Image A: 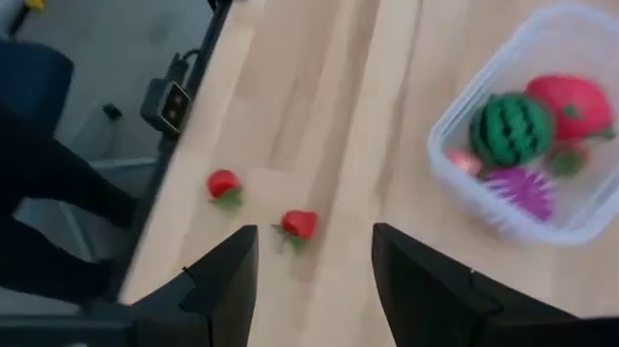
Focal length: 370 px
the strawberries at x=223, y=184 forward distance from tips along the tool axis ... 9.3 in
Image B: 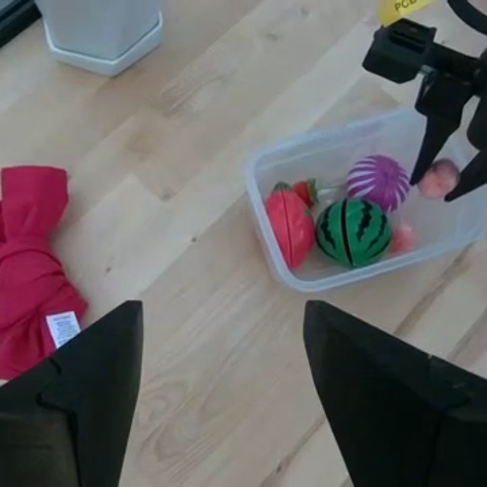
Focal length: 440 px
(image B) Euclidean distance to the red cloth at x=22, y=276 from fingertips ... 11.1 in
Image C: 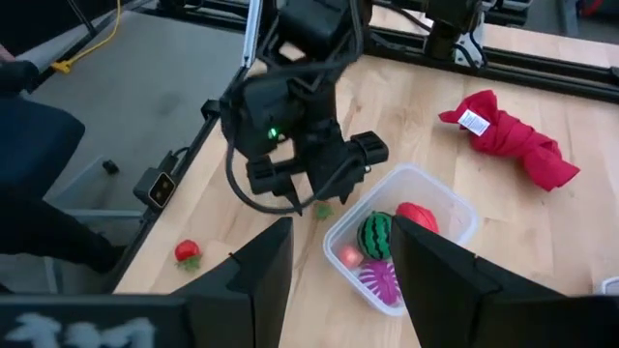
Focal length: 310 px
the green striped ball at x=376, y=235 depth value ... 15.4 in
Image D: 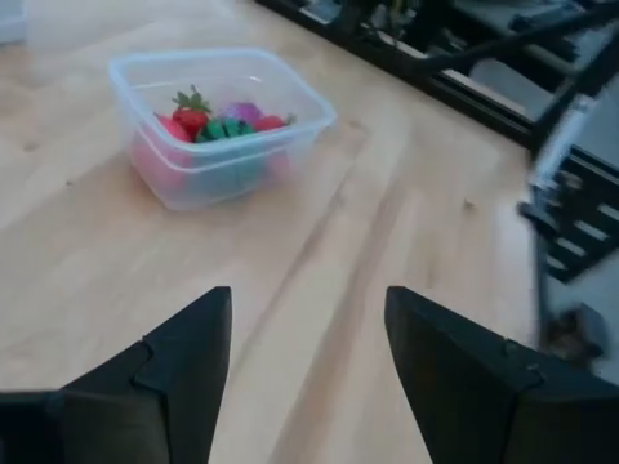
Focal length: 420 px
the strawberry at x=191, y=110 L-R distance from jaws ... Left by 3.3 in
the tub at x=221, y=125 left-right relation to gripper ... Left
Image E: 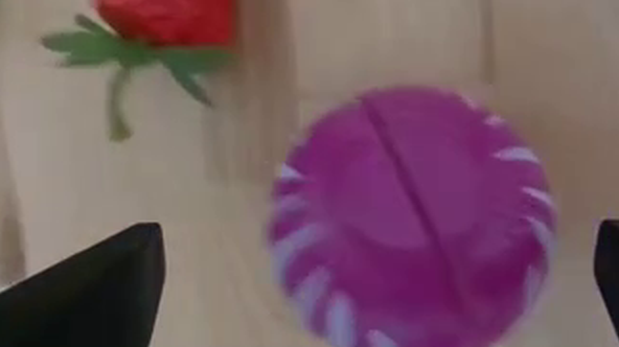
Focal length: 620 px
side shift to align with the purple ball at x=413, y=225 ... Right by 0.2 in
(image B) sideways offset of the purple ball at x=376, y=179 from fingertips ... Right by 6.1 in
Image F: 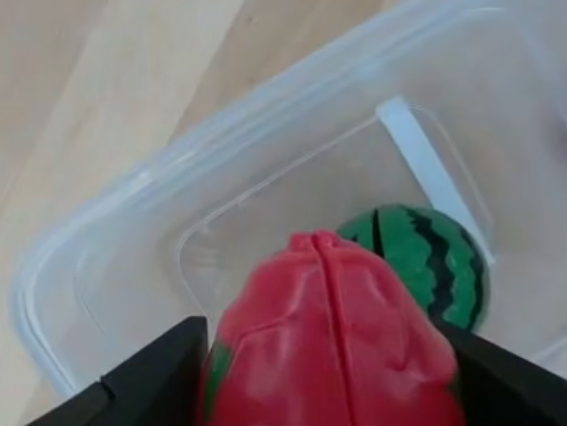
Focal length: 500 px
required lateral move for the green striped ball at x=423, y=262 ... Right
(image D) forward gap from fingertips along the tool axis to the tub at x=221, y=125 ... 10.8 in
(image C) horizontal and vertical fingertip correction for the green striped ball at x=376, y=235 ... Right by 2.8 in; down by 6.0 in
